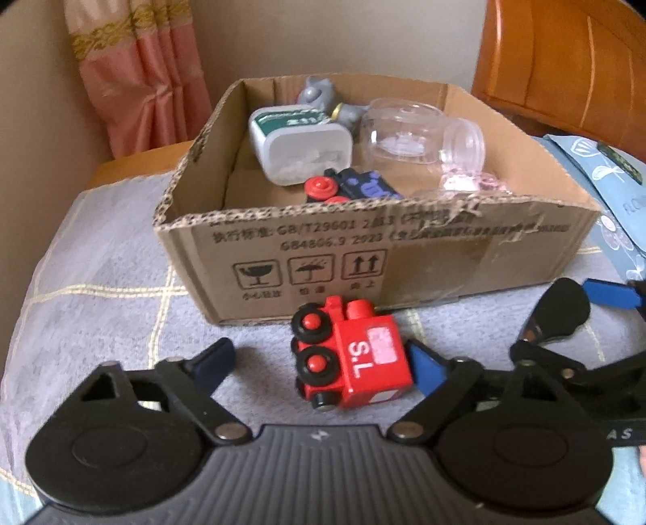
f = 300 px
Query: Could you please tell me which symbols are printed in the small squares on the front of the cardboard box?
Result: The squares show a glass, an umbrella and a pair of upward arrows.
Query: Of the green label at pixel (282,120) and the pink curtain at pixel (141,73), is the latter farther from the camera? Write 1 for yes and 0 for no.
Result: 1
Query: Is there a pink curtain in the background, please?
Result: Yes, there is.
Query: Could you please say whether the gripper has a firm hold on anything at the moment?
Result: No, its jaws look open, with a red wheeled toy sitting between them.
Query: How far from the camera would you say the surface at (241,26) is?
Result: 56.5 cm.
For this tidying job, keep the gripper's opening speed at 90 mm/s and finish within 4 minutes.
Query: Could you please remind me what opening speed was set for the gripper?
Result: 90 mm/s
